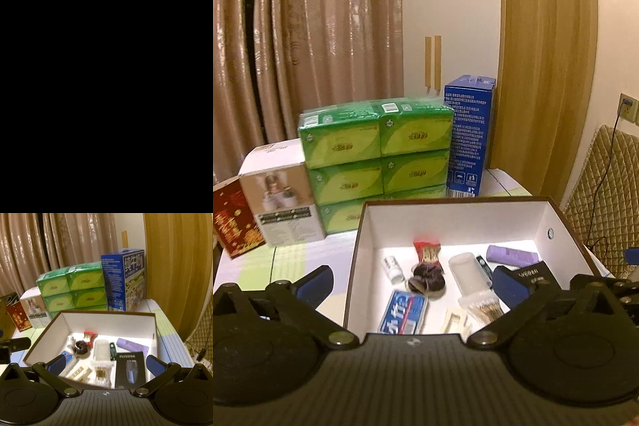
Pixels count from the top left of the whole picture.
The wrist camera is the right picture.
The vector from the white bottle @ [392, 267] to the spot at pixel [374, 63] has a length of 1123 mm.
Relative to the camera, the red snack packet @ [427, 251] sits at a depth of 424 mm.
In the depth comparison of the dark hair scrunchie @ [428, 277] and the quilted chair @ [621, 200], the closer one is the dark hair scrunchie.
